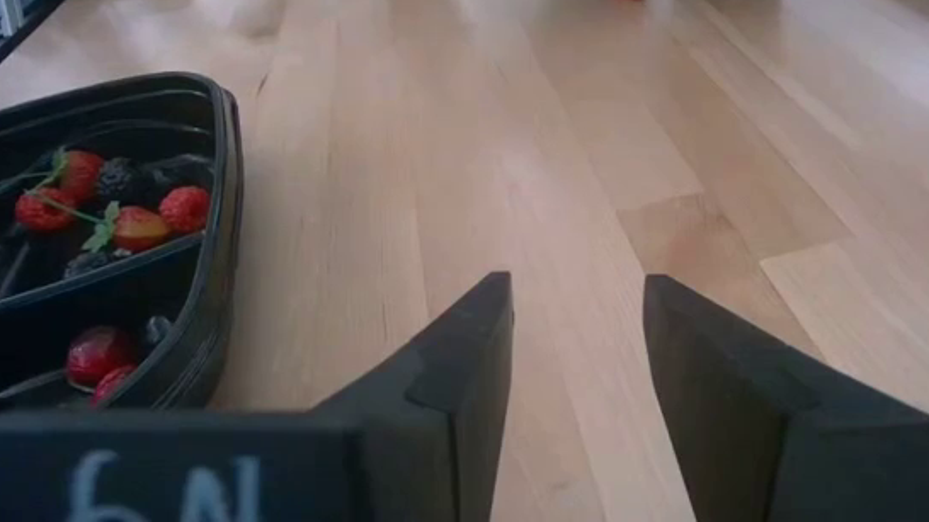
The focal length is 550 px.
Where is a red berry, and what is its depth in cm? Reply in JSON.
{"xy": [39, 216], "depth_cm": 27.4}
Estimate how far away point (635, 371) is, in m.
0.202
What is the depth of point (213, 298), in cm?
18.7
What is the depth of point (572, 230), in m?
0.256
